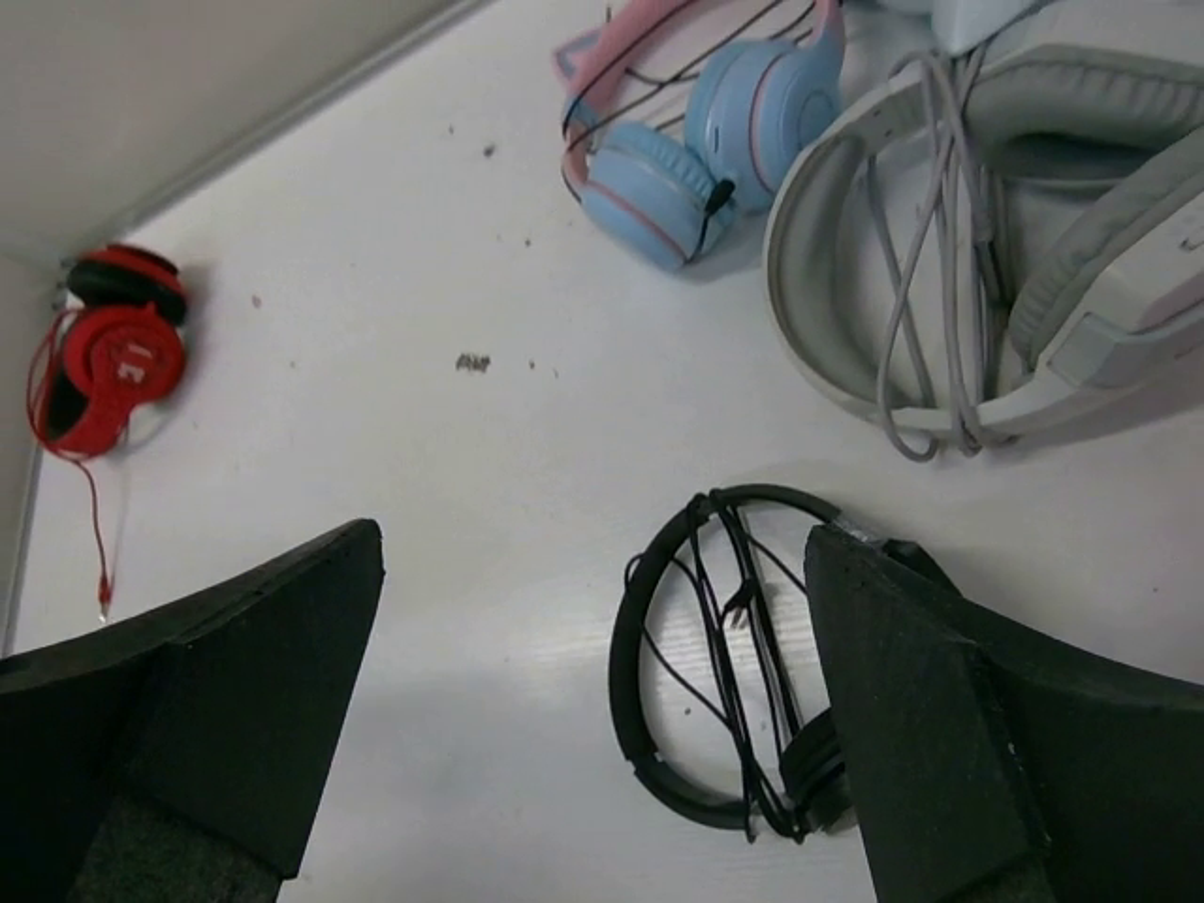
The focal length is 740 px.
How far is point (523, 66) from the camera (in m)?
0.547
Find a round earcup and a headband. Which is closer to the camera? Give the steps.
Round earcup: at (649, 189), depth ≈ 37.0 cm
Headband: at (595, 61), depth ≈ 47.8 cm
Compare the depths: 37.0 < 47.8
Answer: round earcup
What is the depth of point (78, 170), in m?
0.765
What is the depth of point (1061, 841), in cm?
6.5
